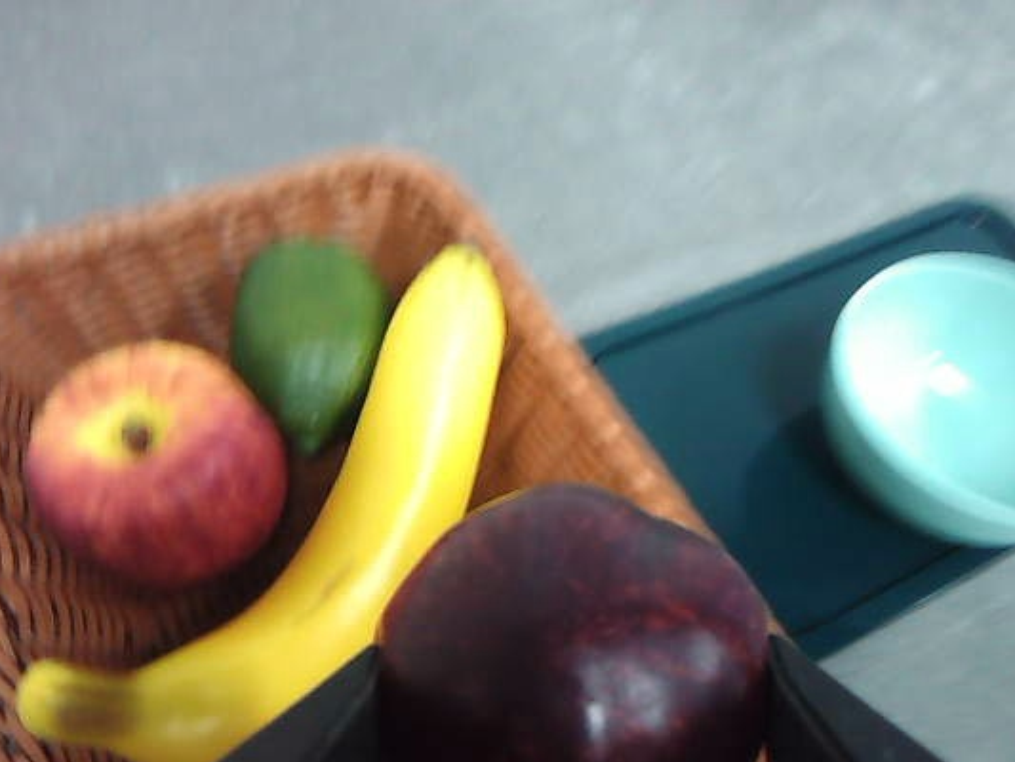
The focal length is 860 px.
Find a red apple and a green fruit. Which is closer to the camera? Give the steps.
Red apple: at (155, 458), depth: about 24.1 cm
Green fruit: at (307, 334), depth: about 28.6 cm
Compare the depths: 24.1 < 28.6
Closer to the camera: red apple
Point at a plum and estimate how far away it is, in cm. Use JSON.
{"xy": [574, 686], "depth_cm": 10.1}
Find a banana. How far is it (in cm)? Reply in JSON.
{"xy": [336, 553], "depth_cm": 25.9}
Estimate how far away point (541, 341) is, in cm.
29.6
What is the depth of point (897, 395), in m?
0.372
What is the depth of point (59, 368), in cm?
30.2
